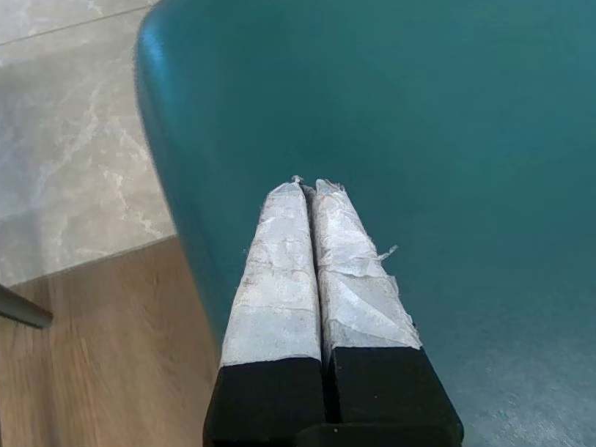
Does the seat at x=452, y=135 sit beyond the 15 cm mark from the camera? True or false?
true
Tell me how far into the scene the spot at pixel x=322, y=400 sits, measured from the camera. (Unit: cm) Just the number.
7.4
how far is it the spot at pixel x=322, y=400 to the seat at x=452, y=135
(Unit: cm) Just the number.
21.5
Say the depth of the spot at pixel x=36, y=26. (Unit: cm) Just the number.
110.4
Less than 10 cm between the lens and the spot at pixel x=506, y=187? True or false?
false
